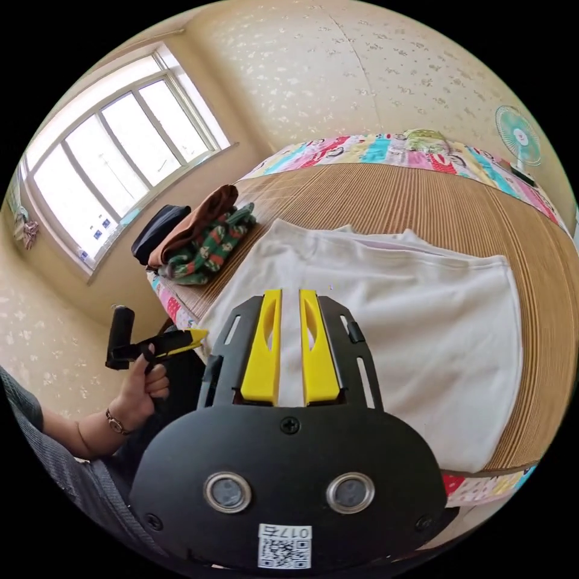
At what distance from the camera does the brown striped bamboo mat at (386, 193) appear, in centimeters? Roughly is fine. 42
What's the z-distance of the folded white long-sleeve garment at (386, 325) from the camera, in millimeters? 214
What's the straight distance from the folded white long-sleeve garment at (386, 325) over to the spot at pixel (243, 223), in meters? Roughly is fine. 0.48
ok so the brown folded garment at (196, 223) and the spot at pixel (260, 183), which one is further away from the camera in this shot spot at pixel (260, 183)
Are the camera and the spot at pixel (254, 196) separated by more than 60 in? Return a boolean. false
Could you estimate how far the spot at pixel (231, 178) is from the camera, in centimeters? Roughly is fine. 147
